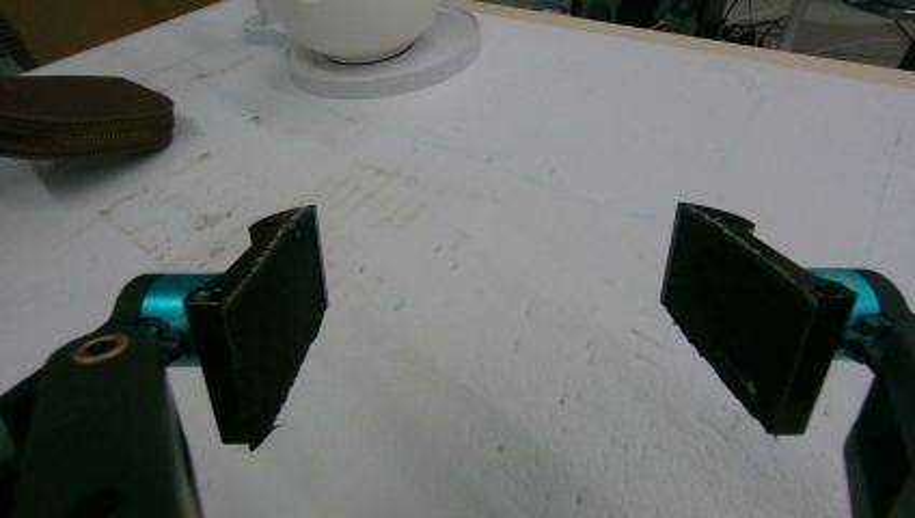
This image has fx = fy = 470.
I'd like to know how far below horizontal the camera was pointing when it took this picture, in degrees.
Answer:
45
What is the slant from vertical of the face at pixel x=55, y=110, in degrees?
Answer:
66
